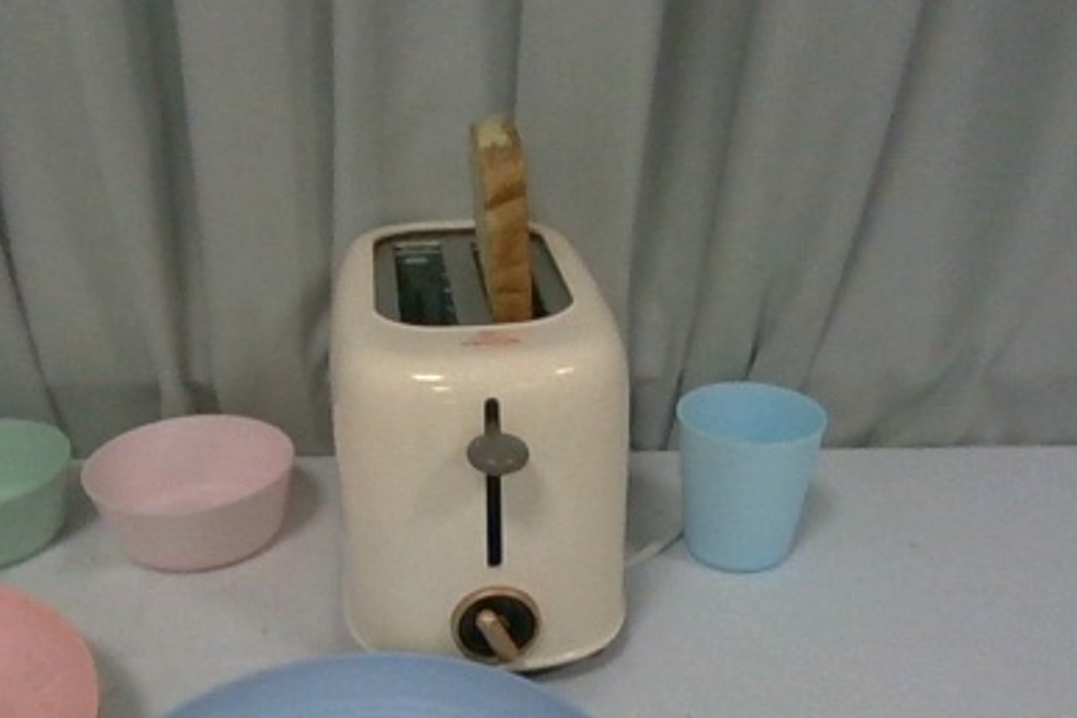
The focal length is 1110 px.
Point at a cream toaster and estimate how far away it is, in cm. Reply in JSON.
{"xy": [480, 427], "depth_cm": 44.7}
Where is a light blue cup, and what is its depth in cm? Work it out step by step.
Location: (738, 488)
Edges: (751, 382), (751, 571)
Apparent size = 571 − 382 = 189 px
Real size ≈ 10.5 cm
Depth = focal length × real size / apparent size = 1110 × 10.5 / 189 = 61.7 cm
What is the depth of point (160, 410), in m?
0.696
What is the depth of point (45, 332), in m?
0.665
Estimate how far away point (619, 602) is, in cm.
52.0
